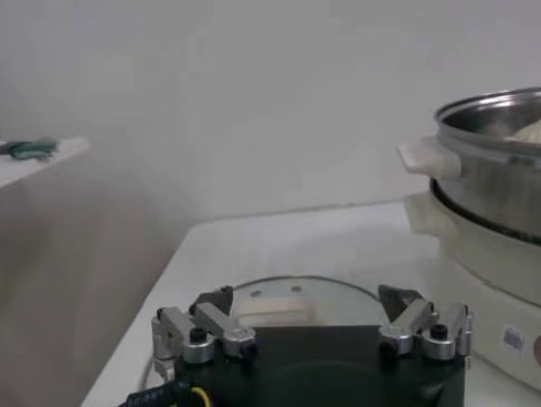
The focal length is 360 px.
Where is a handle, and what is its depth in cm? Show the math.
Location: (431, 160)
Endpoints: (401, 159), (459, 156)
Span in the image = √((459 - 401)² + (159 - 156)²) = 58 px
Real span ≈ 4.8 cm
Depth = focal length × real span / span in the image = 360 × 4.8 / 58 = 29.8 cm
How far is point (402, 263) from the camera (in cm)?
51.4
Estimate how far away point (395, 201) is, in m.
0.71
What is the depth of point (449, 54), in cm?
61.0
